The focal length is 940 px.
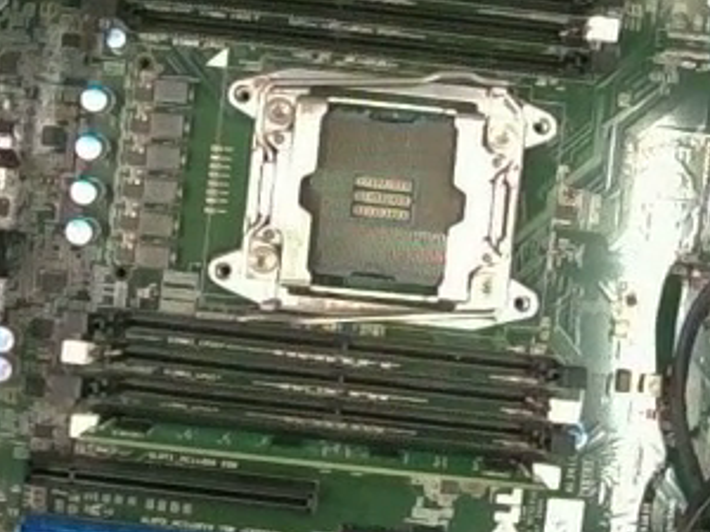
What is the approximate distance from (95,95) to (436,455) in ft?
0.513

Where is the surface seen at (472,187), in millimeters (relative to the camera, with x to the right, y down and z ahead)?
(37, -25, 292)

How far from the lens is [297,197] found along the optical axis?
0.292 m

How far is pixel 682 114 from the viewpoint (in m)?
0.294

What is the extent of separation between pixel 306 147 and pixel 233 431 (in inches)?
3.65

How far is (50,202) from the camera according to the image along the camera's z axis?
0.971 ft

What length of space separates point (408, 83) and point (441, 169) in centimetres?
2.9

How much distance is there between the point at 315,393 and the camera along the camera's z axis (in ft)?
0.974

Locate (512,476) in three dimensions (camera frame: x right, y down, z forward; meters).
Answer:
(0.049, 0.066, 0.297)

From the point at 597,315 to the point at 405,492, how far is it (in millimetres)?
83

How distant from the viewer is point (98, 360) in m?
0.290

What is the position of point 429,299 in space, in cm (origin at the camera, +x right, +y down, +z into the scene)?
(2.3, 1.0, 29.5)

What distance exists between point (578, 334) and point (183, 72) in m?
0.151

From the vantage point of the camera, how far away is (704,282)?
297 millimetres

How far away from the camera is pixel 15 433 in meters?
0.300

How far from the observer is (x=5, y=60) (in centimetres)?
29.3

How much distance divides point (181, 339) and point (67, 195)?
5.9 centimetres

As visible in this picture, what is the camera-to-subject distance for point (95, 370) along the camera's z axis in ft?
0.954
